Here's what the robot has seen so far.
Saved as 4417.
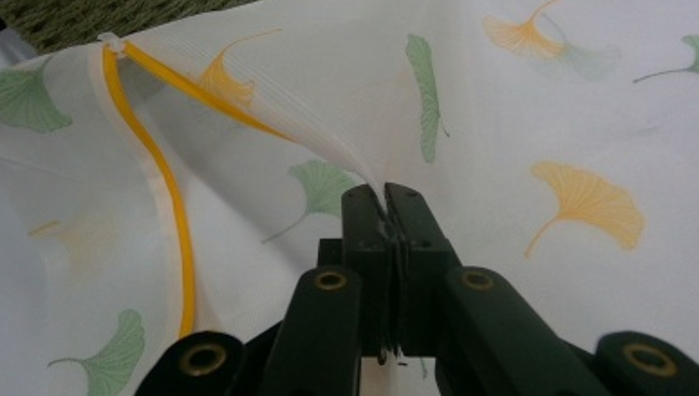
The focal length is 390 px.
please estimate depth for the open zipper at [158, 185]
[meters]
0.239
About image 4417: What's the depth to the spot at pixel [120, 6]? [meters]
0.247
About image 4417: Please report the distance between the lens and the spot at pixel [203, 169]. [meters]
0.243
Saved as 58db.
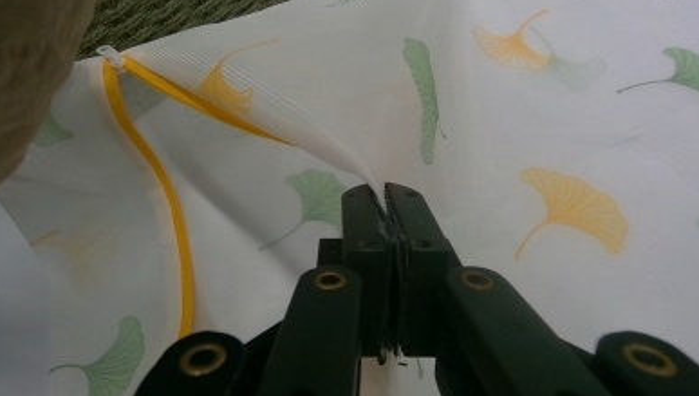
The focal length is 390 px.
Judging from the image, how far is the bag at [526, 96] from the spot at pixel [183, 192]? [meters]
0.220
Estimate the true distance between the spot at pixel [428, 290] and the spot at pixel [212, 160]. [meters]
0.210
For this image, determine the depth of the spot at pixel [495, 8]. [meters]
0.283
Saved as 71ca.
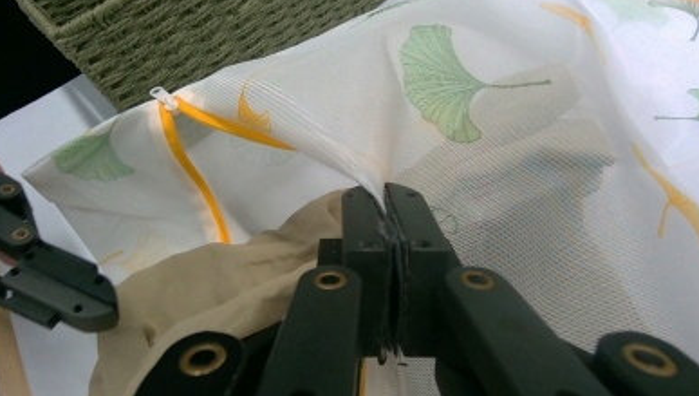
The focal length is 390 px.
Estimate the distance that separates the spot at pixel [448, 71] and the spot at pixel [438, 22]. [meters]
0.027
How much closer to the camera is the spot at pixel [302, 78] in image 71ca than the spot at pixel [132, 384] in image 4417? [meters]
0.035
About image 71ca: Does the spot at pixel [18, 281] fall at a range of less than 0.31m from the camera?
Yes
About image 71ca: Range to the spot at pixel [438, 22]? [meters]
0.183
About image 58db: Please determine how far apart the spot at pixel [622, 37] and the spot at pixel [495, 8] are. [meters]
0.083
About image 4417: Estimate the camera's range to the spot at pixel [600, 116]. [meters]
0.213
